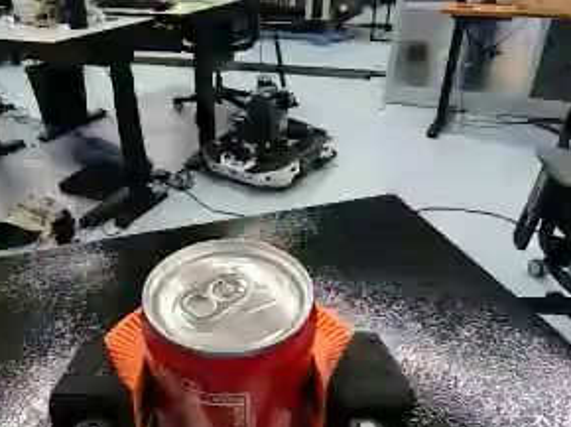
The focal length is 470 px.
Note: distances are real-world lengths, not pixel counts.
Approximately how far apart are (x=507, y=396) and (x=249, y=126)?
2.263 meters

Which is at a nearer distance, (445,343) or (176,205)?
(445,343)

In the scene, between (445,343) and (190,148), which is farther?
(190,148)

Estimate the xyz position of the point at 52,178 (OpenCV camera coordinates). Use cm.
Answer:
(-128.5, -19.8, 247.5)

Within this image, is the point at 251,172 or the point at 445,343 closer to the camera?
the point at 445,343

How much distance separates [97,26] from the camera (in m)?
1.756

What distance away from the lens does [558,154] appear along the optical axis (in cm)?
114.3

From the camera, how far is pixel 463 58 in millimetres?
3267

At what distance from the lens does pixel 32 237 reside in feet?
5.534

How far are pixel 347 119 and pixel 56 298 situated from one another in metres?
3.076

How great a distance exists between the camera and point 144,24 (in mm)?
1856

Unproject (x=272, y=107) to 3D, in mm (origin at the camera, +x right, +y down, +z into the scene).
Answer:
(-70, -529, 2384)

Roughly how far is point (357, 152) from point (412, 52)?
1.043 meters

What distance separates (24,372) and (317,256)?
0.259m

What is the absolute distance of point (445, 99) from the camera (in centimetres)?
301.2

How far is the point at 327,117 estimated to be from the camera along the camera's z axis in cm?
333.5

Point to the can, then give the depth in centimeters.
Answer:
[229,414], 14.0 centimeters

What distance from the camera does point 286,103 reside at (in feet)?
8.045
